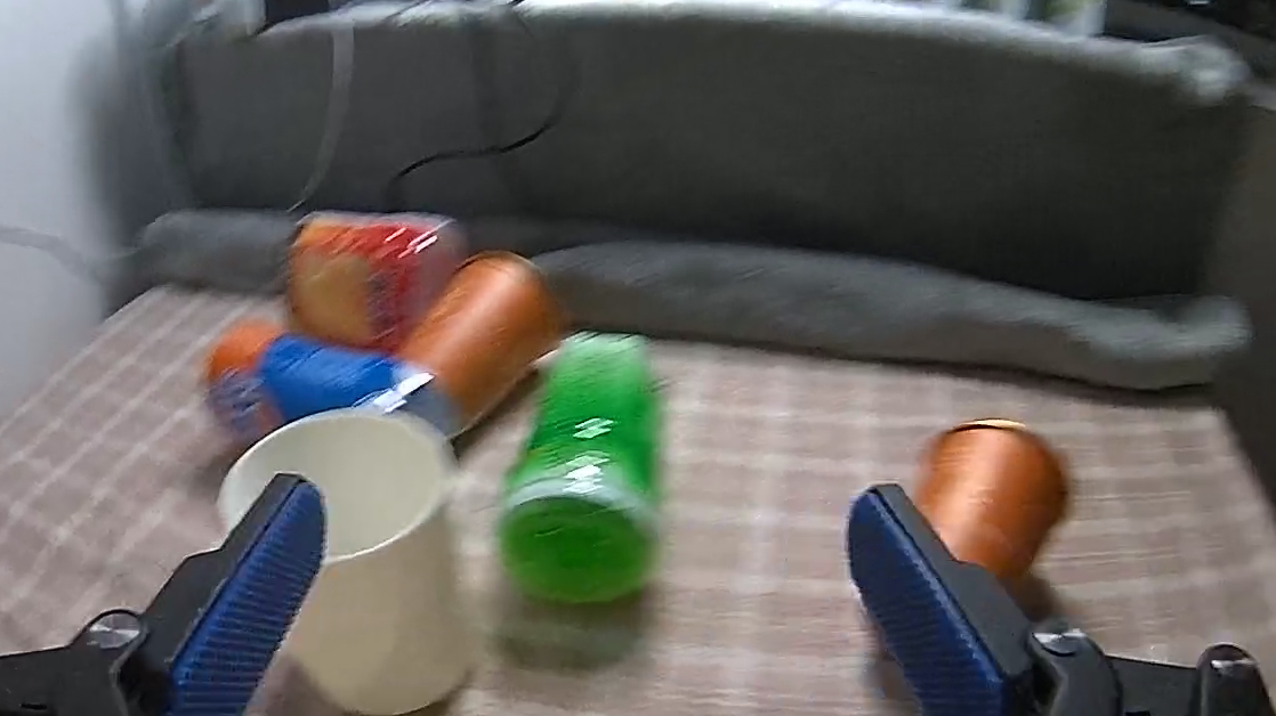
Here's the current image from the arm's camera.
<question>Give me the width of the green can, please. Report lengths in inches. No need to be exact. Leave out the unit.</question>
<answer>2</answer>
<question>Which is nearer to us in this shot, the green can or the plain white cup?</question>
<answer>plain white cup</answer>
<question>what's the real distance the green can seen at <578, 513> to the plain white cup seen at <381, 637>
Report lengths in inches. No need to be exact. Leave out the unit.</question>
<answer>3</answer>
